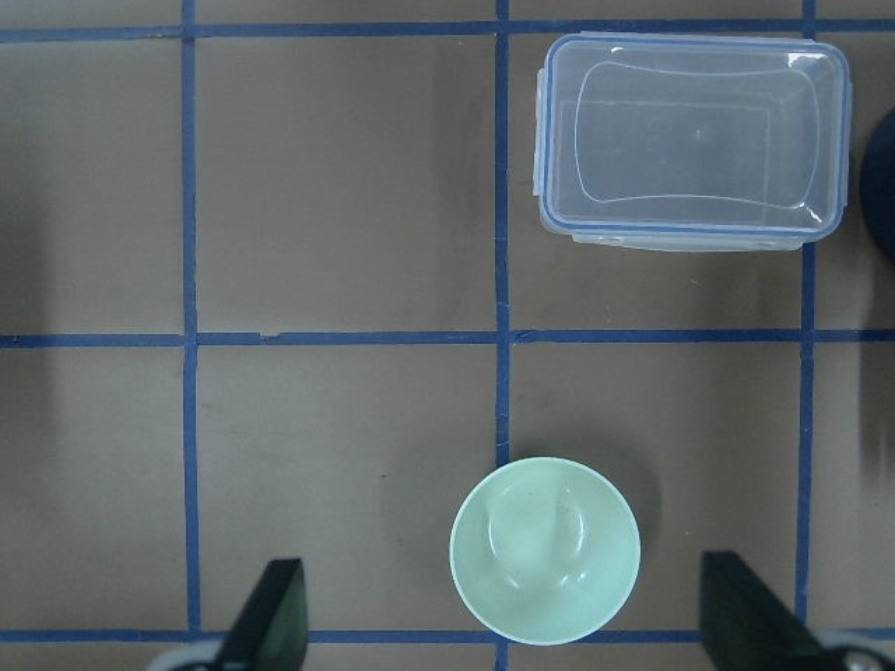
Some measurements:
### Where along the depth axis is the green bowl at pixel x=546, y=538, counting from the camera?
Estimated at 0.50 metres.

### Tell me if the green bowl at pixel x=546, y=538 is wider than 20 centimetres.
No

